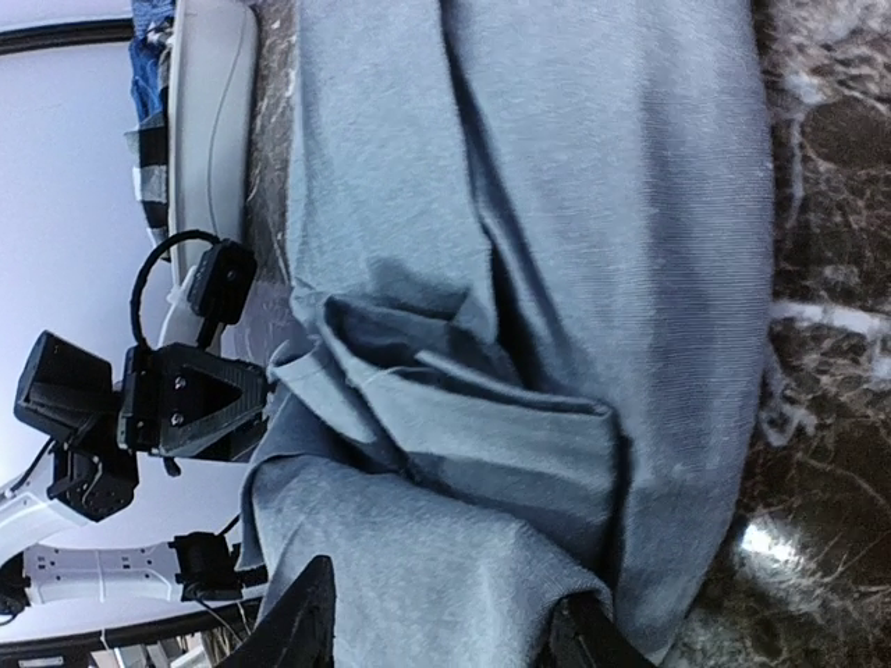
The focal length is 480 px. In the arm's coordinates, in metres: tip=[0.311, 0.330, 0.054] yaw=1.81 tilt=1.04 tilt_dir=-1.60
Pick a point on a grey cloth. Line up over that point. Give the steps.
Grey cloth: pixel (533, 181)
Going straight down, the gripper lands at: (471, 562)
Gap right in the image ~ -0.010 m (as if seen from straight overhead; perspective puts the point's pixel right of the landing spot)
Gap up in the image ~ 0.083 m
Image right, in the arm's axes = (cos(yaw), sin(yaw)) = (cos(1.81), sin(1.81)) = (-0.237, 0.972)
Image up, in the arm's axes = (-sin(yaw), cos(yaw)) = (-0.972, -0.237)
Move = gap right * image right + gap up * image up = -0.010 * (-0.237, 0.972) + 0.083 * (-0.972, -0.237) = (-0.078, -0.029) m
New position = tip + move = (0.311, 0.330) + (-0.078, -0.029) = (0.233, 0.301) m
Distance to move = sqrt((-0.078)**2 + (-0.029)**2) = 0.083 m
Lined up before moving (within 0.02 m)? 0.083 >= 0.02, so no
